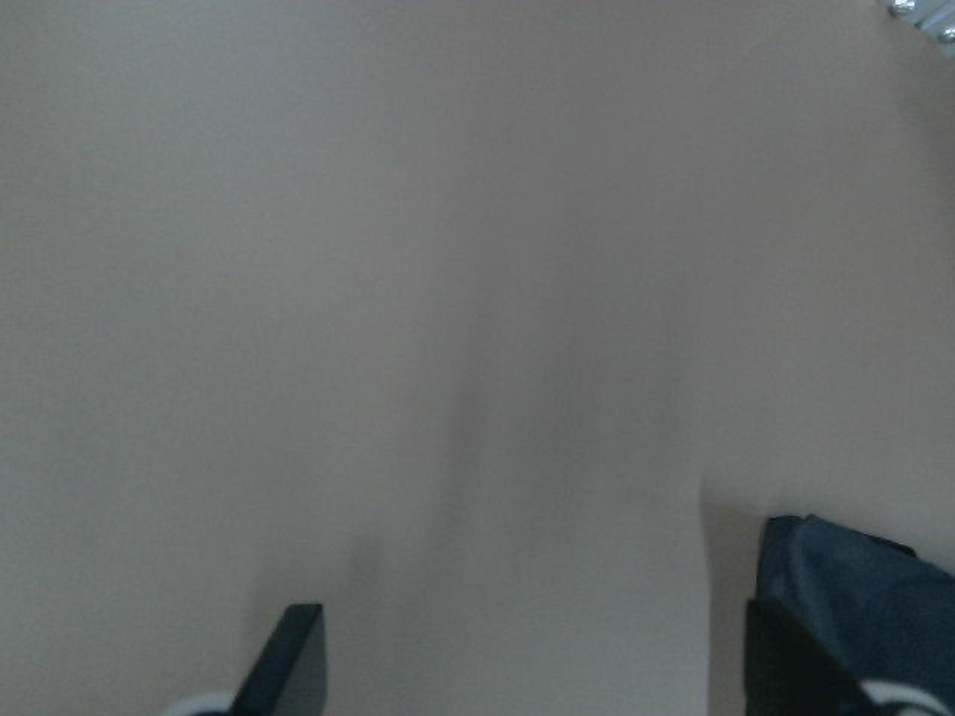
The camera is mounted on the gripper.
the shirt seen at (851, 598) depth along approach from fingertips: 2.8 in
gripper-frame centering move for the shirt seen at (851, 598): right: 4.5 in; down: 1.3 in
